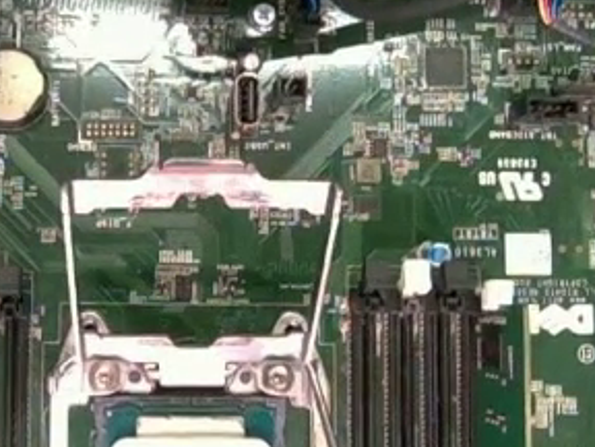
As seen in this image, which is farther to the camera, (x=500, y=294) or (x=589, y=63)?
(x=589, y=63)

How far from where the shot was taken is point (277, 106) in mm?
233

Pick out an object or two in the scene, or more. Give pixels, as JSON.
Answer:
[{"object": "cpu cover", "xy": [201, 183]}]

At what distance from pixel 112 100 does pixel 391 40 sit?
81 millimetres

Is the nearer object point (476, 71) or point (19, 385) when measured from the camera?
point (19, 385)

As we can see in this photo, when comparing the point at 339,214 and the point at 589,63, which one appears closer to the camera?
the point at 339,214

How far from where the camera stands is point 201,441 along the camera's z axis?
0.21 metres

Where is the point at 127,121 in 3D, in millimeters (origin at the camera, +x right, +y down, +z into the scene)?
(-47, -29, 225)

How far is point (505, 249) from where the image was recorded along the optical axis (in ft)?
0.79

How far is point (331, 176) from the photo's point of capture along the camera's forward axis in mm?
233

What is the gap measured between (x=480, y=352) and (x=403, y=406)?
2.5cm

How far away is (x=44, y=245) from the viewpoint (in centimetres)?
21.8

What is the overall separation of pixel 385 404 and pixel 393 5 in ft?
0.35

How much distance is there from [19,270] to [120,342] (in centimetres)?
3.5

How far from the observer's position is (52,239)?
21.9cm

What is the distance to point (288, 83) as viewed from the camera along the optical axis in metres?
0.23

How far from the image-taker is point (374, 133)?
238mm

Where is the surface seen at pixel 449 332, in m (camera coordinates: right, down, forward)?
(0.040, 0.029, 0.230)
